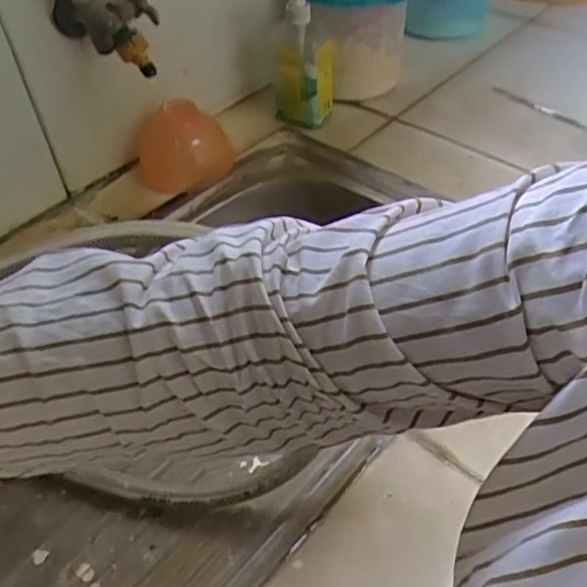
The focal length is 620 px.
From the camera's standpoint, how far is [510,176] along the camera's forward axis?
83.4cm

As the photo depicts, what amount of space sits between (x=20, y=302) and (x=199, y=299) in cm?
8.5

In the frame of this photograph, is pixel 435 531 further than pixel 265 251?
Yes

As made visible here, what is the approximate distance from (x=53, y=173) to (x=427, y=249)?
0.638 metres

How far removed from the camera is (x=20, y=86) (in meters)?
0.679

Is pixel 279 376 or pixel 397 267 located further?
pixel 279 376

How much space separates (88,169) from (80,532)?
448 mm

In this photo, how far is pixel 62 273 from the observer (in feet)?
0.969

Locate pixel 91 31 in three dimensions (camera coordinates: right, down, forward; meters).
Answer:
(-0.217, -0.282, 0.665)

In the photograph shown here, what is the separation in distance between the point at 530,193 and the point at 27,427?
0.233m

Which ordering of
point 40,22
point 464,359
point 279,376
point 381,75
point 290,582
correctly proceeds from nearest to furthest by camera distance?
point 464,359, point 279,376, point 290,582, point 40,22, point 381,75

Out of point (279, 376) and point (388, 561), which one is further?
point (388, 561)

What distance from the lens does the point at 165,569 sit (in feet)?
1.564

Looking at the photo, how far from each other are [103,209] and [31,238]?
90mm

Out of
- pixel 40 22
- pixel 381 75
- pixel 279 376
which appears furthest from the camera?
pixel 381 75

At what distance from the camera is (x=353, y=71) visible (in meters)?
0.908

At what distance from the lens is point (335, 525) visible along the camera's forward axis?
490 millimetres

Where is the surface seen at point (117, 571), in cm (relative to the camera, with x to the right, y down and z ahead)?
(-13.2, 21.0, 47.8)

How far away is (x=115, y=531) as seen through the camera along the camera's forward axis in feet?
1.636

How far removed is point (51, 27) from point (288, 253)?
0.535 metres

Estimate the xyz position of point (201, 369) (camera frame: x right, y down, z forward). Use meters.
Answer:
(-0.039, 0.033, 0.270)

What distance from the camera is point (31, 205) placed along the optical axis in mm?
768

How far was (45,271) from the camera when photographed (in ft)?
0.982
